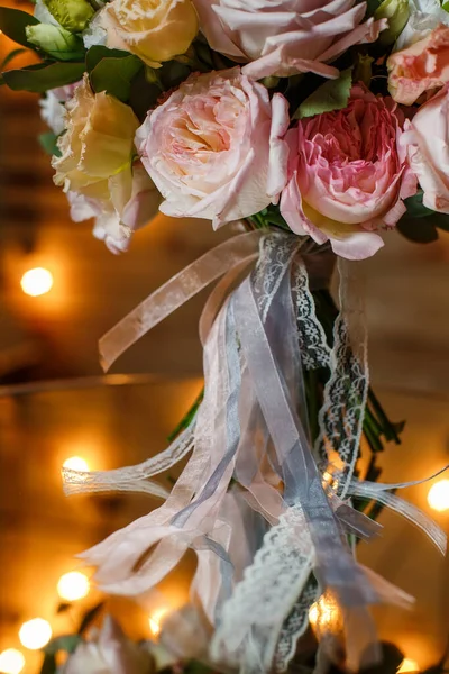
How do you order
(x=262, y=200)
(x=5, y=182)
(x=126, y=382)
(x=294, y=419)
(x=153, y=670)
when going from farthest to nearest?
(x=5, y=182) > (x=126, y=382) > (x=294, y=419) > (x=262, y=200) > (x=153, y=670)

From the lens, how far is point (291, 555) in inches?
23.5

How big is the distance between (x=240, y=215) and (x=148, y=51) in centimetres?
14

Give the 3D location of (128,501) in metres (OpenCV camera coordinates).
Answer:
(-0.10, 0.17, 0.79)

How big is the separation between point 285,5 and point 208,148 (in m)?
0.12

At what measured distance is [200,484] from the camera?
716mm

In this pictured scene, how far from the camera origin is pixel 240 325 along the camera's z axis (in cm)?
73

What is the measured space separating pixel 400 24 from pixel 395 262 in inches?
29.3

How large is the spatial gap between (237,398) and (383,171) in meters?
0.26

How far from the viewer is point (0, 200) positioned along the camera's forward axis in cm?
139

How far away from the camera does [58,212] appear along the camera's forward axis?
4.65 feet

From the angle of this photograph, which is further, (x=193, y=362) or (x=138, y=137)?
(x=193, y=362)

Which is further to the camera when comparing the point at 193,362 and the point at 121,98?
the point at 193,362

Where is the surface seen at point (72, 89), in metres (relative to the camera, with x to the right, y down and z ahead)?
(-0.15, -0.24, 0.74)

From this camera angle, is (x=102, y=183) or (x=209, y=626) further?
(x=102, y=183)

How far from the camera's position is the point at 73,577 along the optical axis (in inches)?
25.8

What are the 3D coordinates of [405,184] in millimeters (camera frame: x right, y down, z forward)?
(138, -116, 578)

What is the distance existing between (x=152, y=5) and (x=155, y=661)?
47 centimetres

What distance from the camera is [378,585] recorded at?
22.7 inches

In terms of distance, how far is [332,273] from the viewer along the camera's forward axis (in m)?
0.81

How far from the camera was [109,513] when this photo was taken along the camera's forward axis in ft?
2.52

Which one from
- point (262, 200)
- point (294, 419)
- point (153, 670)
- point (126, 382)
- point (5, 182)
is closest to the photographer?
point (153, 670)

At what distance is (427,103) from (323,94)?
3.1 inches
